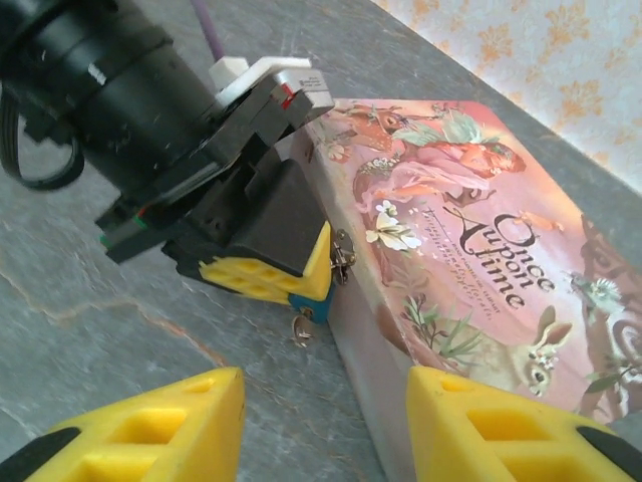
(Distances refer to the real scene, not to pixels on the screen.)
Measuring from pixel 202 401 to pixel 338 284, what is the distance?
164 millimetres

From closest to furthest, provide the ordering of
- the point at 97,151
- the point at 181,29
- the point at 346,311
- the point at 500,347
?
1. the point at 97,151
2. the point at 500,347
3. the point at 346,311
4. the point at 181,29

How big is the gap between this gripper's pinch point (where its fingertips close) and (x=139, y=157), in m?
0.105

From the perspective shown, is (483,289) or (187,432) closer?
(187,432)

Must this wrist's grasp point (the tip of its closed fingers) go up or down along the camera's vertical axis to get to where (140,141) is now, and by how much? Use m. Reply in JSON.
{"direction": "up", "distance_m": 0.070}

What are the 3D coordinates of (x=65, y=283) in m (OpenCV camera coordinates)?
(-0.164, 0.029, 0.246)

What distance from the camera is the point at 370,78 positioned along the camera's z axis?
1.604 ft

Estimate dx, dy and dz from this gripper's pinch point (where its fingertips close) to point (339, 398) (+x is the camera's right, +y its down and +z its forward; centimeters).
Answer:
(0.9, 6.4, 14.9)

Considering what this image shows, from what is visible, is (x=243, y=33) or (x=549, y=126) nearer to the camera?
(x=243, y=33)

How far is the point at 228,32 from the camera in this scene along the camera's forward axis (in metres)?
0.481

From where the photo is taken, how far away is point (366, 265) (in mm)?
203

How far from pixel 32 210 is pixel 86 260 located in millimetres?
59

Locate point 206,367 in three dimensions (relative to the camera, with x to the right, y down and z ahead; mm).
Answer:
(-72, 78, 236)

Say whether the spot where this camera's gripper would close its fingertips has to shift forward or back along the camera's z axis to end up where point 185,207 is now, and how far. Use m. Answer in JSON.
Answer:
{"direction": "forward", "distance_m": 0.064}

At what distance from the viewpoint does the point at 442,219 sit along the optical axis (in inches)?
9.28

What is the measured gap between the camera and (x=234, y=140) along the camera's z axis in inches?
5.06

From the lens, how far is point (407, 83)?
503mm

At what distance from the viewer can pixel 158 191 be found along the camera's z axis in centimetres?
14.3

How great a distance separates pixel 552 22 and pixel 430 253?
0.465 meters

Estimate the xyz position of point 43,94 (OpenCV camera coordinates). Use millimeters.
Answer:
(-95, -48, 130)

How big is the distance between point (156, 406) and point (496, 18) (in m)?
0.644

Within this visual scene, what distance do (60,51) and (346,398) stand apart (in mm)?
221

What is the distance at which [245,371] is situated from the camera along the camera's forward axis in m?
0.239

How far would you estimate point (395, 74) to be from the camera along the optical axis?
51.1 cm

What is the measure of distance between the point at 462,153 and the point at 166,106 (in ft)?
0.696

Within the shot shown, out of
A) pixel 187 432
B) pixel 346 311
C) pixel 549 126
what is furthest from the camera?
pixel 549 126
